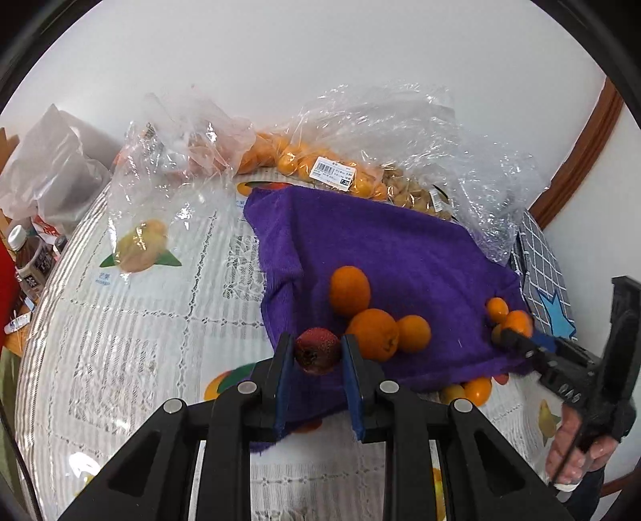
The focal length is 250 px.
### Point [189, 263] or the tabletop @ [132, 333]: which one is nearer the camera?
The tabletop @ [132, 333]

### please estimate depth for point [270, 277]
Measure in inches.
6.4 inches

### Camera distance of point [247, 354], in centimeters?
17.0 centimeters

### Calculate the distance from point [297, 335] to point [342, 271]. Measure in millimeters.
65 millimeters

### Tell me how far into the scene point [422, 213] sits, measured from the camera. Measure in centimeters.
29.8 centimeters

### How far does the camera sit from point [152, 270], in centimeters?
18.5 centimeters

